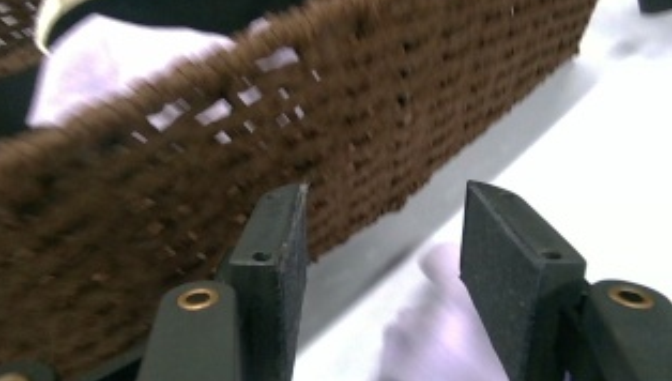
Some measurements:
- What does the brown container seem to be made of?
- It seems to be made of woven brown cord or wicker-like strands.
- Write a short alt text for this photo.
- Dark gripper jaws beside a brown woven basket
- Work out whether pixel (437, 69) or the basket wall at (99, 204) is the more distant one.
- pixel (437, 69)
- So which is further, pixel (401, 75) or pixel (13, 18)?
- pixel (13, 18)
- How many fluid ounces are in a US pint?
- There are 16 US fluid ounces in a US pint.
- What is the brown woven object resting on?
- A white surface
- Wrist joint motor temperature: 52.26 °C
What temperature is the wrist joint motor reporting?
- 52.26 °C
- Pixel (227, 187) or pixel (268, 37): which one is nearer the camera?
- pixel (268, 37)
